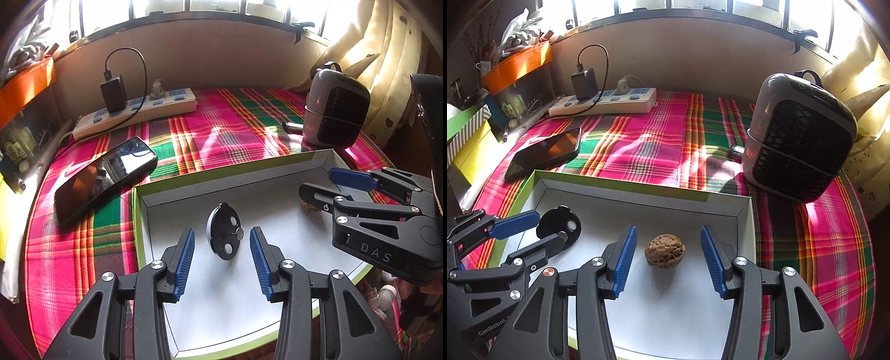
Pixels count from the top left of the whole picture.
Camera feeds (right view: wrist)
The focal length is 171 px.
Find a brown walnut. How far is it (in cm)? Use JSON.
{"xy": [665, 250], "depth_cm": 12.1}
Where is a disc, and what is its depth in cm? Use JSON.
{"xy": [570, 226], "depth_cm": 14.1}
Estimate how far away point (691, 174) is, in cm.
19.9
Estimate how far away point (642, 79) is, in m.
0.384
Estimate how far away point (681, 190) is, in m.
0.142
